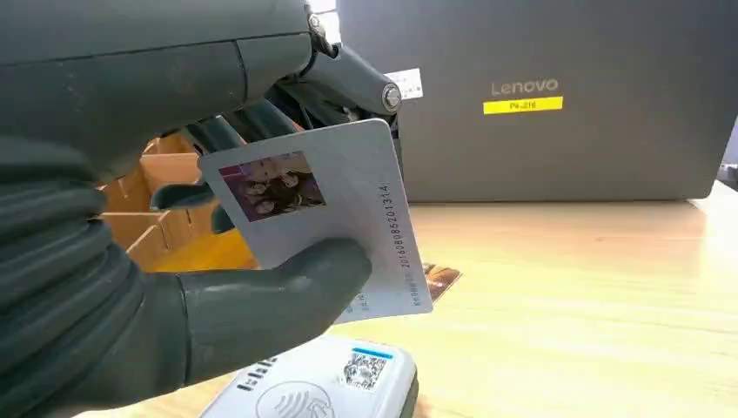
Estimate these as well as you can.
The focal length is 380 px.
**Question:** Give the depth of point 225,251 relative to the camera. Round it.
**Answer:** 32cm

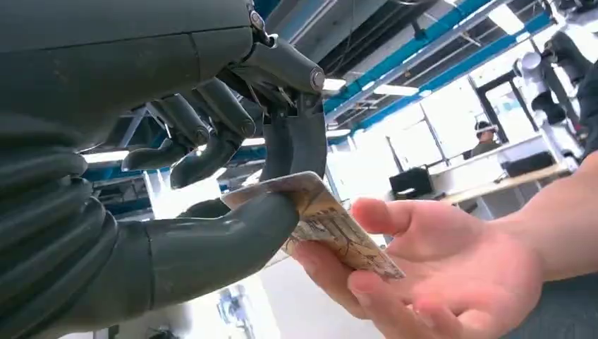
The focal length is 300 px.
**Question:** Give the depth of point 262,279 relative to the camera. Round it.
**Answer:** 36cm

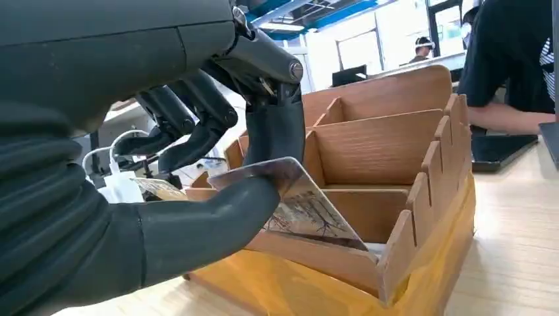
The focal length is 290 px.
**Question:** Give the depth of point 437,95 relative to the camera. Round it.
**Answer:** 21cm

